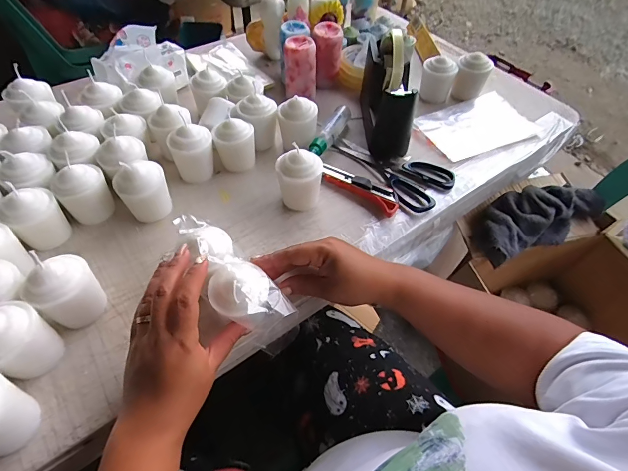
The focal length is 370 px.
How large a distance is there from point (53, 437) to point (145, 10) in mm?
1422

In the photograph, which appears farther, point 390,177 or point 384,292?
point 390,177

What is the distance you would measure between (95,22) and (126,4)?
0.12m

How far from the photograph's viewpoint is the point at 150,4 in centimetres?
129.7

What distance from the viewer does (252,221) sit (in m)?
0.47

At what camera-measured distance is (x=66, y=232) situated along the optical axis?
43.9 centimetres

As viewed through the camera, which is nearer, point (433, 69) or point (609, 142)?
point (433, 69)

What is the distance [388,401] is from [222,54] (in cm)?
66.6

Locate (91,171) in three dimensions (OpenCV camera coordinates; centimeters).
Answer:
(-26.8, -7.7, 44.1)

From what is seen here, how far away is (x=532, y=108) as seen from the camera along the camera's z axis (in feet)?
2.25

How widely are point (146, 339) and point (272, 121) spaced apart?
1.159 ft

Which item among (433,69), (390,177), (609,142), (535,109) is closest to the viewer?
(390,177)

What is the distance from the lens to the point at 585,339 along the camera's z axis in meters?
0.33

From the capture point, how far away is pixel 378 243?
45.7 centimetres

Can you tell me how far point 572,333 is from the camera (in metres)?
0.35

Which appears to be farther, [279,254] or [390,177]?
[390,177]

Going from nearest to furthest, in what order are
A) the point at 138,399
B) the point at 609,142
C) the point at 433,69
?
the point at 138,399 < the point at 433,69 < the point at 609,142

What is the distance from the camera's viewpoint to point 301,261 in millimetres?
364

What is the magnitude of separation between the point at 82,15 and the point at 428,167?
128.9cm

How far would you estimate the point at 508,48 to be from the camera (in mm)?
2405

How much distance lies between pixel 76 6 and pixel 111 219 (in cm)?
111.7

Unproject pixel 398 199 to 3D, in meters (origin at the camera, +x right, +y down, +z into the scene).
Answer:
(0.113, -0.048, 0.492)

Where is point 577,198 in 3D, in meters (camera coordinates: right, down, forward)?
(0.443, -0.062, 0.617)
